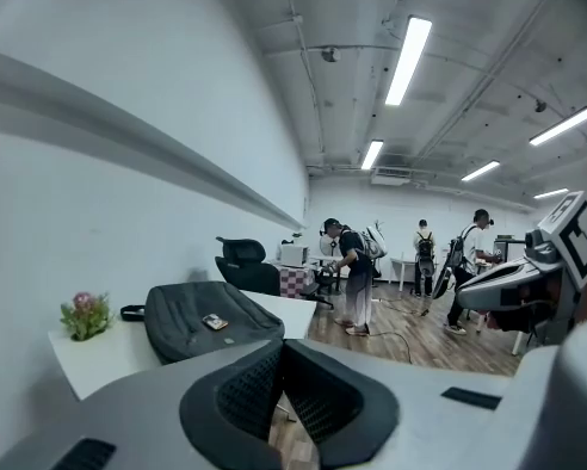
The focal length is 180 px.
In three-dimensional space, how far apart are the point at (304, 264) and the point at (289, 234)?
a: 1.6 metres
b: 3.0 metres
a: 1.6 metres
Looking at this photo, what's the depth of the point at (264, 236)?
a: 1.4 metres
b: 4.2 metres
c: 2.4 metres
c: 2.4 metres
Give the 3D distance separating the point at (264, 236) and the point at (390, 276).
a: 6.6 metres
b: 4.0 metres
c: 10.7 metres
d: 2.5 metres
b: 4.0 metres
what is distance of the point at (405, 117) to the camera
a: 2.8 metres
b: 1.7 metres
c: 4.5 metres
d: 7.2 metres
a: 2.8 metres
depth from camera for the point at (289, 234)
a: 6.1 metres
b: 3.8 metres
b: 3.8 metres
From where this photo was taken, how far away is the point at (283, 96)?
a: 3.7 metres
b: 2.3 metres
b: 2.3 metres
